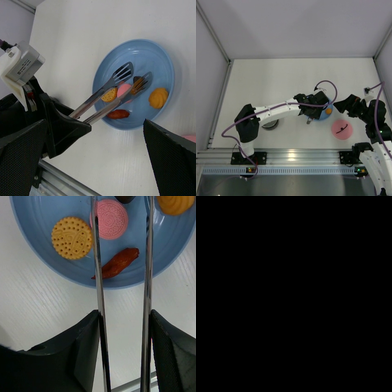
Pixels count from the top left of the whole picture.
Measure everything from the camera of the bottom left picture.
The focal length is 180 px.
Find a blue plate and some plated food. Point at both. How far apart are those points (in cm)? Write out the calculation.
Blue plate: pixel (33, 203), depth ≈ 19.6 cm
Plated food: pixel (110, 219), depth ≈ 20.5 cm
Difference in the image plane ≈ 8.5 cm
Depth difference = 20.5 - 19.6 = 0.9 cm
Distance = √(difference in the image plane² + depth difference²) = √(8.5² + 0.9²) = 8.5 cm
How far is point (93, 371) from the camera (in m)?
0.121
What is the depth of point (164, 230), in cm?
21.7
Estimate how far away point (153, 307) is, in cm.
25.8
